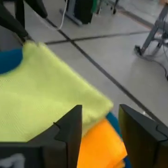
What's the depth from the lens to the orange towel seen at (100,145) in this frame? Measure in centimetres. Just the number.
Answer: 16.9
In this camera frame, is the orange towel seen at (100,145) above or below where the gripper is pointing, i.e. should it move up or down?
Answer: down
